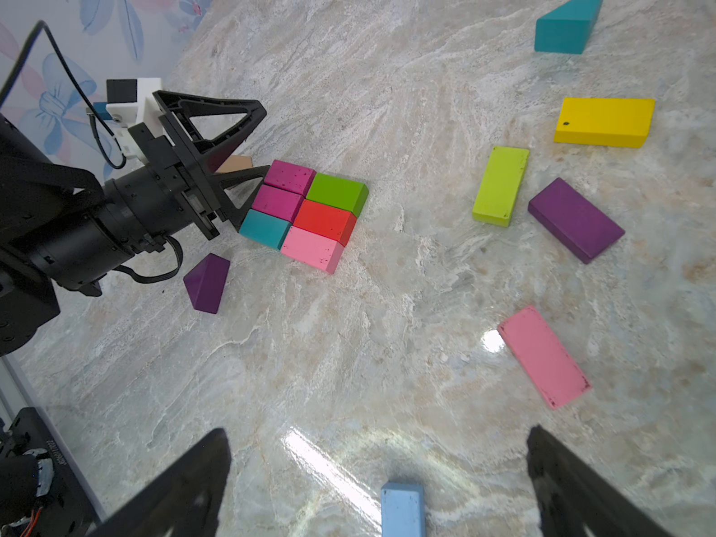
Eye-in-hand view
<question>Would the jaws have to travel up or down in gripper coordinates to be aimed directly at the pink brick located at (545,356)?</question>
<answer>down</answer>
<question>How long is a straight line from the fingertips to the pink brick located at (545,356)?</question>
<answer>~156 millimeters</answer>
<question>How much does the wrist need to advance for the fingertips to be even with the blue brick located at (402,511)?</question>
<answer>~56 millimeters</answer>
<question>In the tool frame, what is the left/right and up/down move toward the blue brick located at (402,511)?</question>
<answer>12 millimeters right, 143 millimeters down</answer>
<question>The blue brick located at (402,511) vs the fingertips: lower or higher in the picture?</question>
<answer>lower</answer>
